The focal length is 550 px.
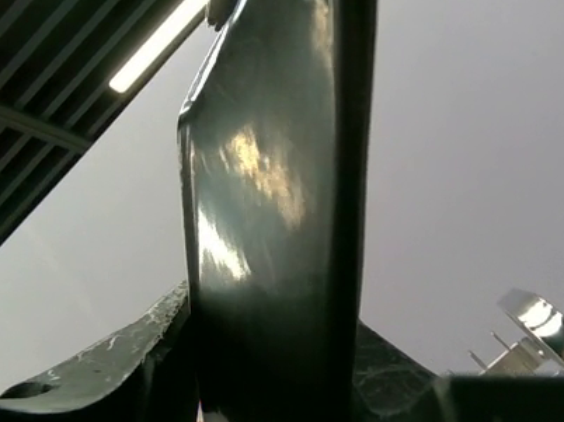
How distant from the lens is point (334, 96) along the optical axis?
0.221ft

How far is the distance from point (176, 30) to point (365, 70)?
290.9cm

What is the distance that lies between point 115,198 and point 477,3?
1.885 ft

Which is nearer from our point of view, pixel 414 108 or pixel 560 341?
pixel 560 341

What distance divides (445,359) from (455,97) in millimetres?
327

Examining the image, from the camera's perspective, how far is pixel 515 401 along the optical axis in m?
0.03

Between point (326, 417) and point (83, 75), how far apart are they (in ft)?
8.94

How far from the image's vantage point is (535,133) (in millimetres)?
668

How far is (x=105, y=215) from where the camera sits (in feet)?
2.75

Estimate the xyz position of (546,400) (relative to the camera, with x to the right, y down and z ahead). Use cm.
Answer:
(1.6, 1.2, 3.3)

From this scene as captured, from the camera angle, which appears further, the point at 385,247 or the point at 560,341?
the point at 385,247

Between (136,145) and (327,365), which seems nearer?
(327,365)

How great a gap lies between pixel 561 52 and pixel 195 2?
2.37 meters

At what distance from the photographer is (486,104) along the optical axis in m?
0.69

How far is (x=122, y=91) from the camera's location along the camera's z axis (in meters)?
2.80

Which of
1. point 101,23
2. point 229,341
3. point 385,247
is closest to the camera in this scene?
point 229,341

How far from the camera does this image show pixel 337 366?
0.262 ft

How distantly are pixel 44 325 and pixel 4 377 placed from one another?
0.356 ft

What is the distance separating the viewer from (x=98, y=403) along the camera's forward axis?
0.07m

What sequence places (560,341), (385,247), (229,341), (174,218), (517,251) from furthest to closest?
(174,218) → (385,247) → (517,251) → (560,341) → (229,341)

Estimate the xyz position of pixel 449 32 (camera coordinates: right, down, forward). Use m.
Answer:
(0.216, -0.229, 0.716)

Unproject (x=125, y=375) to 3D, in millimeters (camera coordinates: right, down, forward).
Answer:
(-23, 25, 81)

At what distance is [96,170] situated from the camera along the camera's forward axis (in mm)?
857
